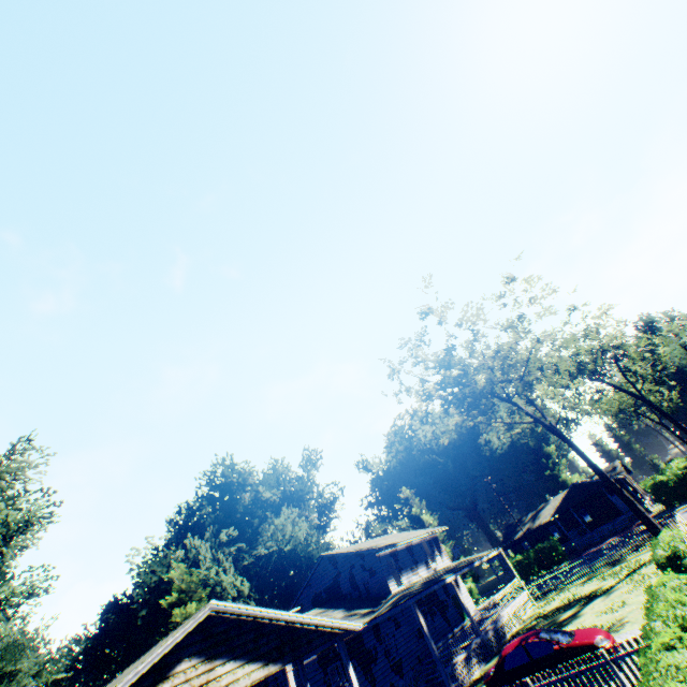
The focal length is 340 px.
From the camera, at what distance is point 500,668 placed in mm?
12852

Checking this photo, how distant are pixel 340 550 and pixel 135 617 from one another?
999 inches

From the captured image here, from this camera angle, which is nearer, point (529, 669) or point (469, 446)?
point (529, 669)

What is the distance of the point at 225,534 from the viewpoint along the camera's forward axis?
1732 inches

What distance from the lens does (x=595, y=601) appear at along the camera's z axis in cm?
2005

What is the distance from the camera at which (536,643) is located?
41.4 feet

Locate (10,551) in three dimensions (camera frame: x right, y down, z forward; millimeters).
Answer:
(-28048, 17479, 28906)

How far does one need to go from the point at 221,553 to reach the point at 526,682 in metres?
35.6

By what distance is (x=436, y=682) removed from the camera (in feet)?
68.0

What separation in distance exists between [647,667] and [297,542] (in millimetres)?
35908

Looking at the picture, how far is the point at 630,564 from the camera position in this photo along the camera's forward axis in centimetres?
2388

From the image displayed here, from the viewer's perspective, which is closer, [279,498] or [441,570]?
[441,570]

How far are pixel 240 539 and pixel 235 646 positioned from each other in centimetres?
3551

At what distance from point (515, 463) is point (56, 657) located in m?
86.6

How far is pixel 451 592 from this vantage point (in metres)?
30.0

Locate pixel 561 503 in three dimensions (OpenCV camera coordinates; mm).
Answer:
(30545, 22440, 48031)

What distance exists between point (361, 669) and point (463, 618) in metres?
13.0

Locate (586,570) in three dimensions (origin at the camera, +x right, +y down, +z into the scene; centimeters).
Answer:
(1943, 1814, 2745)

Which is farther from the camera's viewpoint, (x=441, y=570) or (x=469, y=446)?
(x=469, y=446)

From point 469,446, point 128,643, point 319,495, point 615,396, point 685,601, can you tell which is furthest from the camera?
point 469,446

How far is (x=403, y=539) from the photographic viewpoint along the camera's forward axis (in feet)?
96.6

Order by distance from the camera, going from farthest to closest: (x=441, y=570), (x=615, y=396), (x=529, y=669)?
1. (x=615, y=396)
2. (x=441, y=570)
3. (x=529, y=669)

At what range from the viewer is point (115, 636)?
37500 mm
